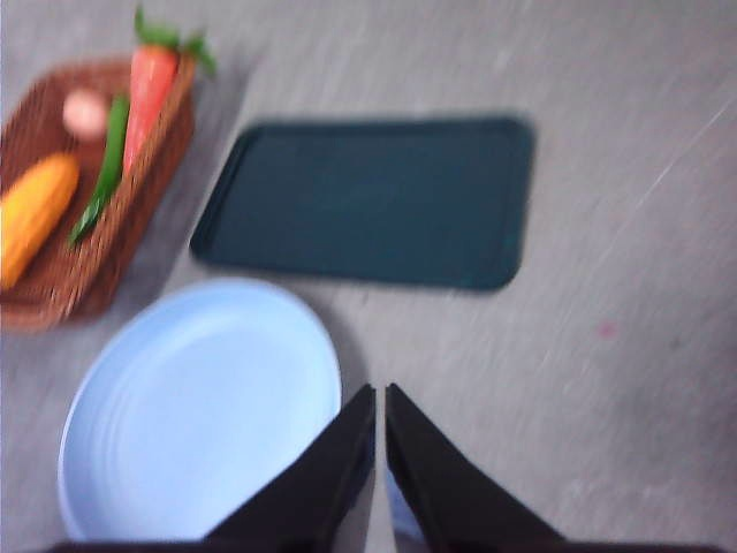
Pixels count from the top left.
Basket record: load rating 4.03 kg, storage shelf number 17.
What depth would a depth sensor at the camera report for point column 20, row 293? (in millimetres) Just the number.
454
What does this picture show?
It shows a gray surface with a dark tray, a pale blue plate and a brown basket of food items, with dark gripper fingers at the bottom edge.
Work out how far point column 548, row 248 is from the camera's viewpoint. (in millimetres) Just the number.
357
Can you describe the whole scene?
A dark rectangular tray lies on a mottled gray surface, with a round, pale blue plate below it and to the left. At the left edge is a brown basket holding a carrot, a long green pepper-like item, a yellow-orange item and a pinkish egg-shaped item. Dark gripper fingers reach in from the bottom, with a small bluish object partly visible between them.
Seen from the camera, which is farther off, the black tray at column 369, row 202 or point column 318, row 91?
point column 318, row 91
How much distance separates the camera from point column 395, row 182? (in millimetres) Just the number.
417
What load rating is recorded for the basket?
The basket's recorded load rating is 4.03 kg.
